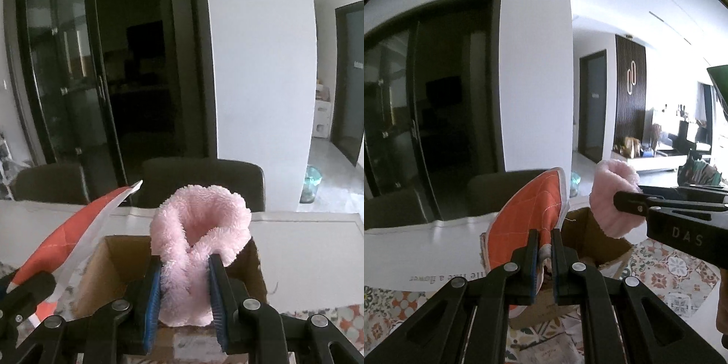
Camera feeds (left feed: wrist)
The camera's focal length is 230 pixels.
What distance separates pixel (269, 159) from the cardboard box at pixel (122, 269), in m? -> 1.231 m
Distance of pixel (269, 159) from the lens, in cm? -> 136.4 cm
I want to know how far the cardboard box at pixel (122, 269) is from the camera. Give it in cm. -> 36.9 cm
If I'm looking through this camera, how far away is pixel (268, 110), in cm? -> 120.9 cm
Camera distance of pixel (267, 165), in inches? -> 54.7 in
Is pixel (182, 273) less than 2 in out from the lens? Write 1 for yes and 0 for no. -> 0
